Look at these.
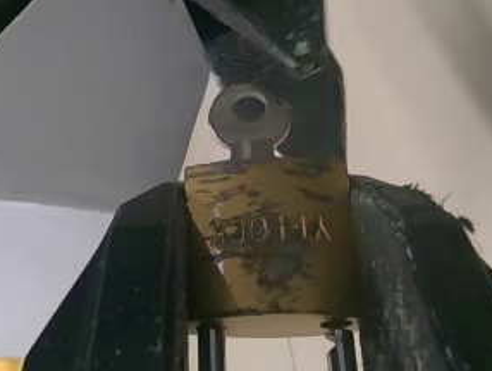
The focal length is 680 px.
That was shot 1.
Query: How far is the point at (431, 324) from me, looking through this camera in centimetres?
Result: 6.7 cm.
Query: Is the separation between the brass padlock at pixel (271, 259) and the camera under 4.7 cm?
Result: No.
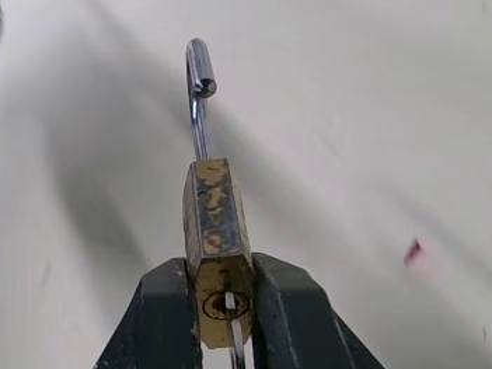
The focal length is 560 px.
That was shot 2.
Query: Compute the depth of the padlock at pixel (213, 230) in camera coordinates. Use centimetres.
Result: 9.4 cm.
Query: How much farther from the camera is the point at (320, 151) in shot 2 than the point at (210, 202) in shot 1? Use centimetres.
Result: 9.9 cm.
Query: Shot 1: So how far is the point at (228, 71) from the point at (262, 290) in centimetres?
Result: 4.2 cm.
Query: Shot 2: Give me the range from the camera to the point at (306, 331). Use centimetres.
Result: 7.1 cm.
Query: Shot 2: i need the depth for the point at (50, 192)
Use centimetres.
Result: 26.6 cm.
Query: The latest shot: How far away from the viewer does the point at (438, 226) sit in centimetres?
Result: 15.8 cm.
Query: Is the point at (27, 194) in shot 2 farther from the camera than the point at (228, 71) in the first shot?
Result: Yes.
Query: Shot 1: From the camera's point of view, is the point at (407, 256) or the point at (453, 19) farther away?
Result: The point at (453, 19).
